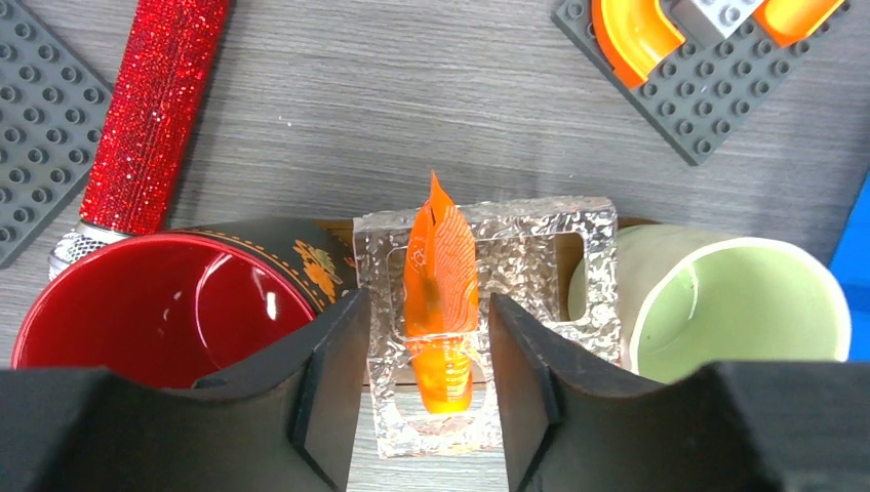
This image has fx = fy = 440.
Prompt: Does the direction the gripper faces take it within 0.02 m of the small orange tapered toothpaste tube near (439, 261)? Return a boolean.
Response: true

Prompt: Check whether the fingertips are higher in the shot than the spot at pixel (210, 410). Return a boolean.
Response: true

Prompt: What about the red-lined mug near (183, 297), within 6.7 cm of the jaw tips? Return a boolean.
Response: false

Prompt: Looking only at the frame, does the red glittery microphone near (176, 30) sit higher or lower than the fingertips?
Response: higher

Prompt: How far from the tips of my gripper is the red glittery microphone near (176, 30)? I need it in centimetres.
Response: ~20 cm

